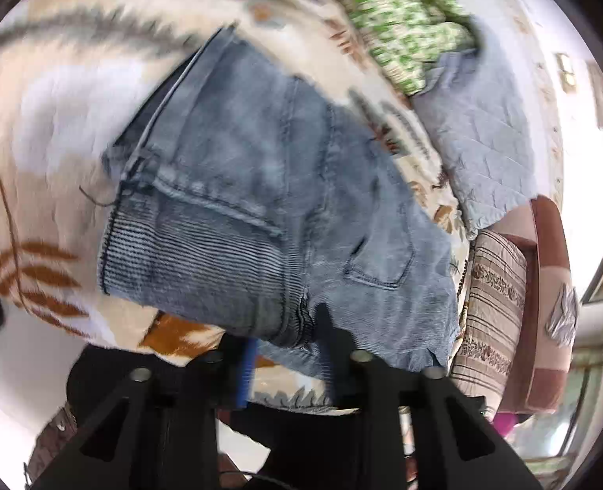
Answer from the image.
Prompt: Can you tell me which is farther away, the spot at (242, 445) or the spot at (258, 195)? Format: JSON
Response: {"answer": "spot at (242, 445)"}

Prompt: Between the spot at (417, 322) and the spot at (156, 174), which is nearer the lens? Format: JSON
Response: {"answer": "spot at (156, 174)"}

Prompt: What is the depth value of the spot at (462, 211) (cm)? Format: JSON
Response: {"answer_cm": 68.0}

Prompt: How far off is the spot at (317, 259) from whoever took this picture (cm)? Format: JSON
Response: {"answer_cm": 17.3}

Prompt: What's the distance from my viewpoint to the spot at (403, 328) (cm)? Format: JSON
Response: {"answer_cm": 25.6}

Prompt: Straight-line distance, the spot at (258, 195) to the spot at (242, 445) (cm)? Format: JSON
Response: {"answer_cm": 76.6}

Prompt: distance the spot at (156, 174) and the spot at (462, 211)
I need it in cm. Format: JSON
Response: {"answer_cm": 85.0}

